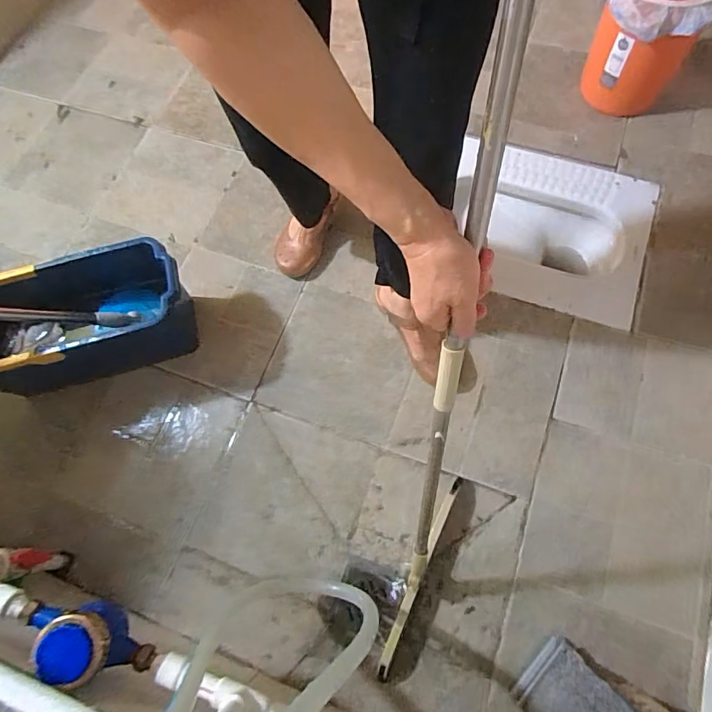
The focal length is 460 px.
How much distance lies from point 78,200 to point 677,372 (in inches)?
57.08

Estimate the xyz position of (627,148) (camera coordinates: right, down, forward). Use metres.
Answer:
(0.664, -0.507, 1.093)

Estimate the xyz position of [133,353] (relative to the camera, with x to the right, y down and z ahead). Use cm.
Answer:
(-49.0, -0.6, 103.1)

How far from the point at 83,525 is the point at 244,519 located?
305 mm

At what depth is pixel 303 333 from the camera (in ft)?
3.331

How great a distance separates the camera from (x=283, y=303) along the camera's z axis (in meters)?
1.041

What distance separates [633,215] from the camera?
1030 mm

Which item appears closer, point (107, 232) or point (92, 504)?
point (92, 504)

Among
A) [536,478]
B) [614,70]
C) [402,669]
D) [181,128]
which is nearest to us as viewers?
[402,669]

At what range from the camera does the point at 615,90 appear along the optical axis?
104.9cm

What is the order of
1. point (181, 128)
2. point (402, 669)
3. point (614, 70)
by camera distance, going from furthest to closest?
point (181, 128) > point (614, 70) > point (402, 669)

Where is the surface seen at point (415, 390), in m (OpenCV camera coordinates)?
(0.124, 0.072, 0.950)

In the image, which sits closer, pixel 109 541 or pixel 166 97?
pixel 109 541

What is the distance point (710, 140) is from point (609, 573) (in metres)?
0.995

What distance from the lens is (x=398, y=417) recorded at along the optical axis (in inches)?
36.54

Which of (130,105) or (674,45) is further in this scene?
(130,105)

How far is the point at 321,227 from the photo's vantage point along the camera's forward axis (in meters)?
1.038

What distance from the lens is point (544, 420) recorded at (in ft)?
2.969

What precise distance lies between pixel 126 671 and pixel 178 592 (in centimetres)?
26.0

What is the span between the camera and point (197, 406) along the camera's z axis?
97.4cm

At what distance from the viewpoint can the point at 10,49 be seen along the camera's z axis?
1.352 metres

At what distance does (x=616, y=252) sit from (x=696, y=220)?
0.172 meters

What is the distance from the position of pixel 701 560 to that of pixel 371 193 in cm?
87.6
